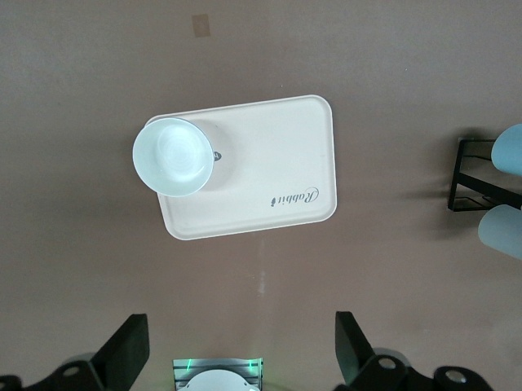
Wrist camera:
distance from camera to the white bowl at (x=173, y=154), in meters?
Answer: 0.51 m
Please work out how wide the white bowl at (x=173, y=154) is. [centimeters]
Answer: 12 cm
